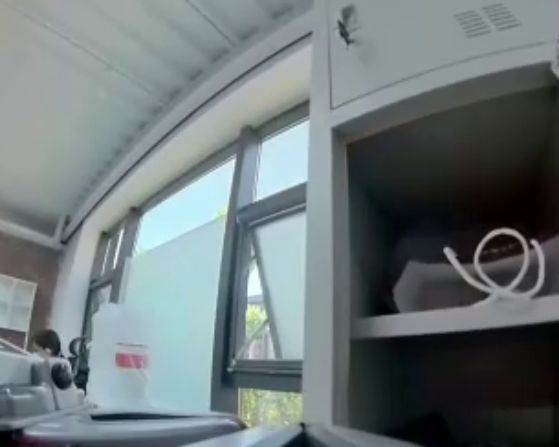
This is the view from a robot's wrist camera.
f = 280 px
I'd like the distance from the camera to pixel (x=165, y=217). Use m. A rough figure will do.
Approximately 2.4 metres
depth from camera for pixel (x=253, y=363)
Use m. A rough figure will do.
Approximately 1.1 metres
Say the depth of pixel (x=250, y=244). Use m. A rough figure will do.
Approximately 1.5 metres
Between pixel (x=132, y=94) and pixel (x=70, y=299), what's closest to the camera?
Pixel (x=132, y=94)
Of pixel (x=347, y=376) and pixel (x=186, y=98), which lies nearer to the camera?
Pixel (x=347, y=376)
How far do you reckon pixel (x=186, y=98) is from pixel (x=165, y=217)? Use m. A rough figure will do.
Approximately 1.0 metres
